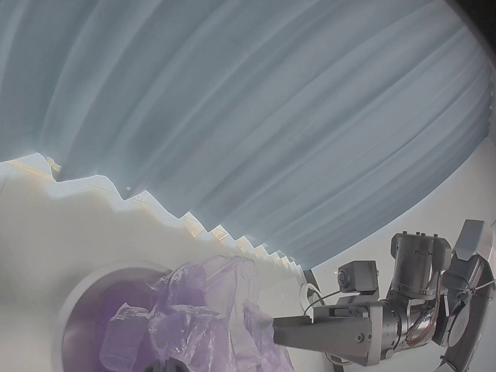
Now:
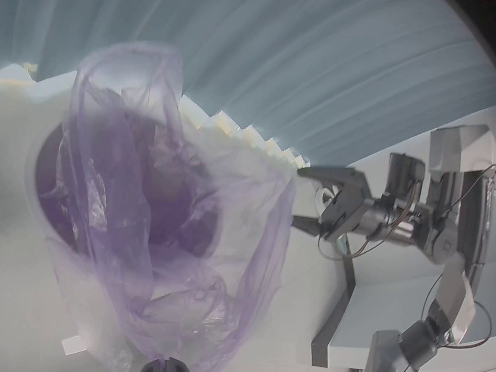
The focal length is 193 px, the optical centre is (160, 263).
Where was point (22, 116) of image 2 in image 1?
[37, 213]
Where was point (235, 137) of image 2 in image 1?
[228, 246]
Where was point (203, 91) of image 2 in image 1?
[206, 208]
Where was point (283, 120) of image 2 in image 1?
[273, 229]
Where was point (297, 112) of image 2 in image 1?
[286, 221]
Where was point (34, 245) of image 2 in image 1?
[33, 358]
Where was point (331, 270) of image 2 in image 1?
[318, 364]
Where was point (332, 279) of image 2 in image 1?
[321, 371]
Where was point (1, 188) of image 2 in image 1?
[6, 289]
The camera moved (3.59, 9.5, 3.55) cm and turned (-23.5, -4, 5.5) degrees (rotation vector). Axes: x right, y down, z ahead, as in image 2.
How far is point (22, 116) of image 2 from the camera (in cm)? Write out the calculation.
Match in image 1: (37, 213)
Lens distortion: too large to triangulate
Depth by eye ~ 33.8 cm
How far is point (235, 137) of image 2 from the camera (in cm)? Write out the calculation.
Match in image 1: (228, 246)
Lens distortion: too large to triangulate
Depth by eye ~ 76.1 cm
